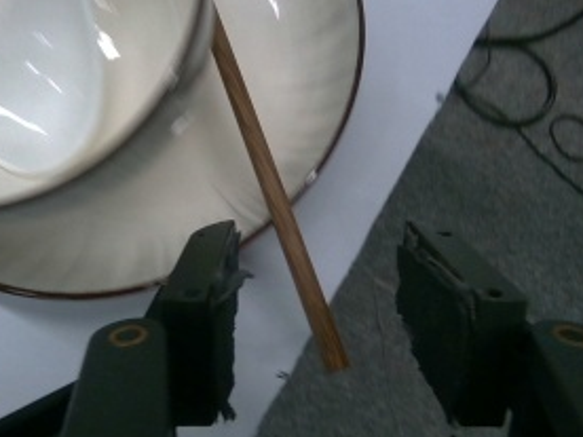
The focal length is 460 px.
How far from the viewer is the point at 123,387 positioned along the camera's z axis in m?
0.057

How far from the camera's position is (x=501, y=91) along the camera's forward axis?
2.992ft

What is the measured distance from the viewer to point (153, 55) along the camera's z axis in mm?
158

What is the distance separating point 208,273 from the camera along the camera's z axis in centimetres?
8.1

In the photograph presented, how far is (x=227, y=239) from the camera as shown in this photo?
0.095m

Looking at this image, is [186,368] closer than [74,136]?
Yes

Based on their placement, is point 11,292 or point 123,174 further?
point 123,174

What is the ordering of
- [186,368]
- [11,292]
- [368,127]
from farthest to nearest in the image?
[368,127] → [11,292] → [186,368]

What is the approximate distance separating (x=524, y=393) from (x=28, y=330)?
0.539 ft

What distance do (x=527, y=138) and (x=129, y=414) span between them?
98.3cm

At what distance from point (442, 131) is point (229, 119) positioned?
2.604 feet

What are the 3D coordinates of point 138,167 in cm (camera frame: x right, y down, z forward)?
(-5.7, -1.9, 16.8)

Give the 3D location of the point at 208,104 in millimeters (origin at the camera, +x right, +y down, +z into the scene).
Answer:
(-32, -43, 173)

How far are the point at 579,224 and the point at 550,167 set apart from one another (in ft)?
0.393

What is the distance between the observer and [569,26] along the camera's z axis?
0.948 m

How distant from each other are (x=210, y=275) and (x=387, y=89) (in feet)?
0.455

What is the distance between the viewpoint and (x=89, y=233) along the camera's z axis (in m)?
0.159

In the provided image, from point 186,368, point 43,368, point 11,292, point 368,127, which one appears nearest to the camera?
point 186,368

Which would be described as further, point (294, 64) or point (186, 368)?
point (294, 64)

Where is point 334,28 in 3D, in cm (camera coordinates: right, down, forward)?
(1.6, -6.9, 16.9)

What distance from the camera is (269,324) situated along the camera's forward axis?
16.8cm

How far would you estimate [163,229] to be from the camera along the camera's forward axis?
161 mm

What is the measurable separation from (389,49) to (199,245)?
0.141 m
